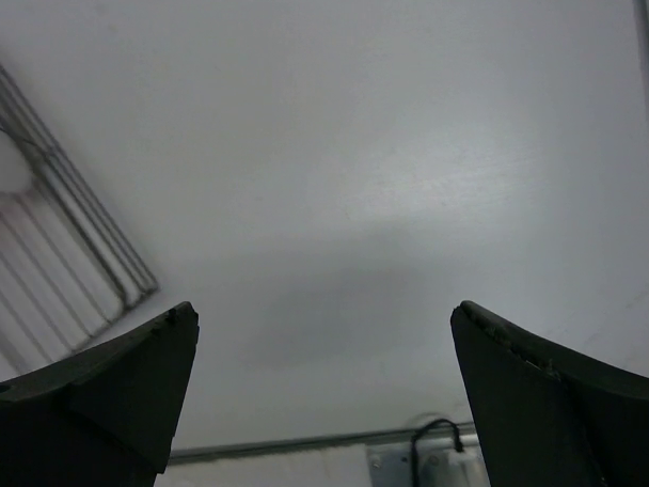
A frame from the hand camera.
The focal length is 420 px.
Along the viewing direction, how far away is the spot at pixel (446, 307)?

0.429 m.

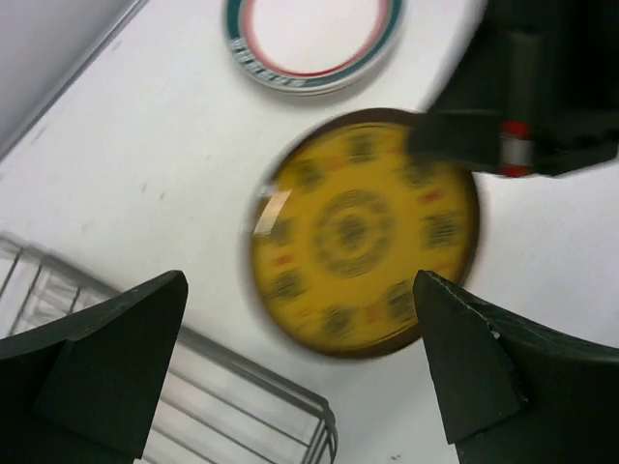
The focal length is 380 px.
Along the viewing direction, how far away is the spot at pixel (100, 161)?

0.462 m.

